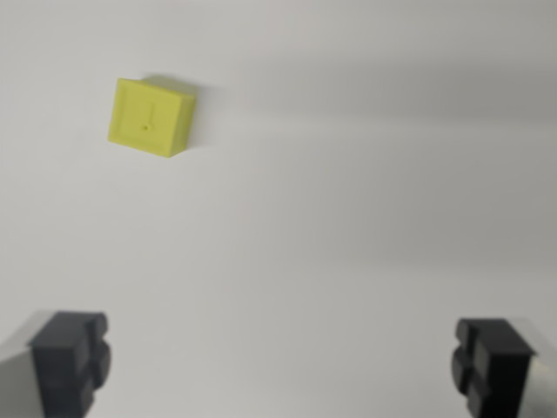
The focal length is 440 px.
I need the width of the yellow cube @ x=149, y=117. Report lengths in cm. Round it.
approximately 7 cm

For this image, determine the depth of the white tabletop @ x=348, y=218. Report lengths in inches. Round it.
approximately 18 in

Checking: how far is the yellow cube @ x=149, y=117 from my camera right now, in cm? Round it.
approximately 38 cm

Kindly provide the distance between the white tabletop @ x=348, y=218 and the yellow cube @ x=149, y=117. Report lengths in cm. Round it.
approximately 21 cm

